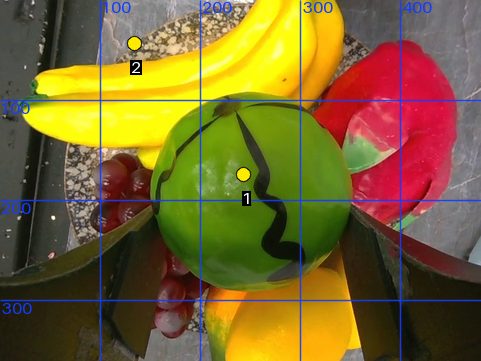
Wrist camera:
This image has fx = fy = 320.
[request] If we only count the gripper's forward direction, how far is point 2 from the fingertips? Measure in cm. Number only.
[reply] 13.3
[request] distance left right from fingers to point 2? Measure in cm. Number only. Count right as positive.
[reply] -8.6
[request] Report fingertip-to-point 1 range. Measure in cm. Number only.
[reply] 5.0
